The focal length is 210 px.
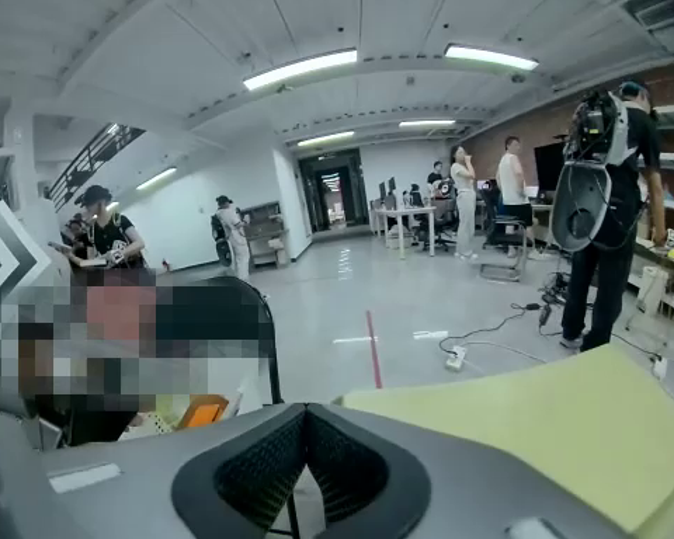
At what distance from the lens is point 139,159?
2.895 m

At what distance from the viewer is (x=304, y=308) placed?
2.106 m

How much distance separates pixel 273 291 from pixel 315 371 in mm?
1749

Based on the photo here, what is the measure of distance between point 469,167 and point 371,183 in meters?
2.961

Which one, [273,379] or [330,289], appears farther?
[330,289]

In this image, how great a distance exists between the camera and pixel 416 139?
497.6cm

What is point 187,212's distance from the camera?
399.0 cm

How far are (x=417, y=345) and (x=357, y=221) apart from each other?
448.5cm

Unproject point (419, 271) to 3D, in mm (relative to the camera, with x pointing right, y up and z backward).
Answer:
(1042, -13, -2658)

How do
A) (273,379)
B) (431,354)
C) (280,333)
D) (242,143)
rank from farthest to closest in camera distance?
(242,143) > (280,333) > (431,354) > (273,379)

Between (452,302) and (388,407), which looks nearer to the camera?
(388,407)

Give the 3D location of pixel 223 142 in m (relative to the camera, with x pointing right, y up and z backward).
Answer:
(-2.138, 2.597, -3.604)

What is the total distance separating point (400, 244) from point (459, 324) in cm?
196.9

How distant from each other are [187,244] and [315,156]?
3730 millimetres

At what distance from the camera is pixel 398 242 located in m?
4.075

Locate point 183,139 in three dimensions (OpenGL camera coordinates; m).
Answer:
(-2.675, 2.479, -3.028)

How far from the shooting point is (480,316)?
149.2 centimetres

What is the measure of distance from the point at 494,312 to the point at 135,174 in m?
6.278

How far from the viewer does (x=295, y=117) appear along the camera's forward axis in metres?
3.722

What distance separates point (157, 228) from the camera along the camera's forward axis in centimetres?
401.6

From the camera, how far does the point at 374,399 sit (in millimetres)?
481

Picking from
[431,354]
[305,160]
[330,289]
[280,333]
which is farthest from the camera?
[305,160]
